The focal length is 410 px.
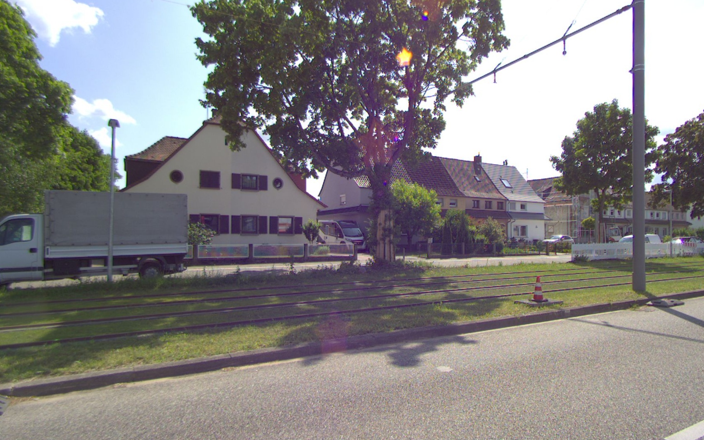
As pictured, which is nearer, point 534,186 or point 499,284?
point 499,284

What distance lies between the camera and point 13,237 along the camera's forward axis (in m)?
12.0

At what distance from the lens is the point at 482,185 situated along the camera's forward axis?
4690 centimetres

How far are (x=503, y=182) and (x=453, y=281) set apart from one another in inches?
1565

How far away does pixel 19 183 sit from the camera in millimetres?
18366

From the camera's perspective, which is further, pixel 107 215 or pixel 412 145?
pixel 412 145

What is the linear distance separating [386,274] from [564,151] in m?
18.2

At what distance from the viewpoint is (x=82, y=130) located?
40.6 meters

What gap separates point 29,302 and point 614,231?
5531 centimetres

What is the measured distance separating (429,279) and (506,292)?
328cm

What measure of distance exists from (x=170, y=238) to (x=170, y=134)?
19436 mm

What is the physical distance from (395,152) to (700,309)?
12581 millimetres

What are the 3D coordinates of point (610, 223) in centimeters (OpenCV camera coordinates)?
(3181, 46, 4884)

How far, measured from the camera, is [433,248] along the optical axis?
35.5 metres

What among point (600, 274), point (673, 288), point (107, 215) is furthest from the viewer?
point (600, 274)

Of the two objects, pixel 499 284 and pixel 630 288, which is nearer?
pixel 630 288

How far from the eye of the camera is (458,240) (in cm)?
3028

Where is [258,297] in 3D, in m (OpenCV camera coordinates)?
(-2.25, 1.80, 10.05)

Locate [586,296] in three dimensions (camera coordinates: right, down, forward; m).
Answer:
(5.31, 1.65, 9.00)

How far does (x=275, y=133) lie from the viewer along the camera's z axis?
17.4 m

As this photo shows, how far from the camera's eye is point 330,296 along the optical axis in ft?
31.9

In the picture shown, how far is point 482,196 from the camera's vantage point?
45.0m

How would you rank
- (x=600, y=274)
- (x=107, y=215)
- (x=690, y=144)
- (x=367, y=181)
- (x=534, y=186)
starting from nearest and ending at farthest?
(x=107, y=215)
(x=600, y=274)
(x=367, y=181)
(x=690, y=144)
(x=534, y=186)
